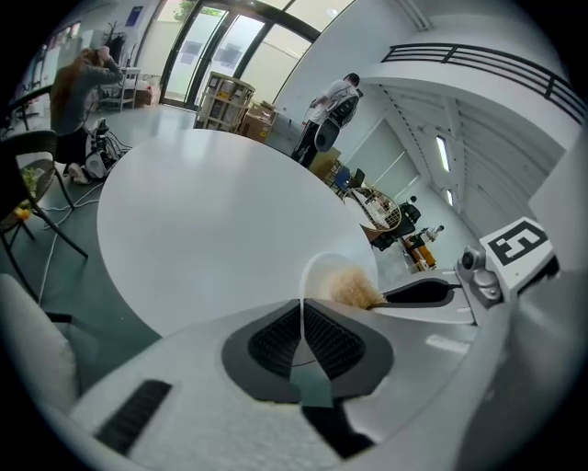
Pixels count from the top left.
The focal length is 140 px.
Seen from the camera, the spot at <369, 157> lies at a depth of 12.3 ft.
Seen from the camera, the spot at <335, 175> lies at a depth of 10.6 ft.
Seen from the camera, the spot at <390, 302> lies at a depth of 0.4 ft.
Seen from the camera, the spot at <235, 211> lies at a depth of 0.6 ft.
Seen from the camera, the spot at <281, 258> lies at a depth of 0.5 ft.
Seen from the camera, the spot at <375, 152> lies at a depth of 11.9 ft.
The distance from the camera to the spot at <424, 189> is 14.1 ft.
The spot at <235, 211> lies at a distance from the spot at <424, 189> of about 22.4 ft.
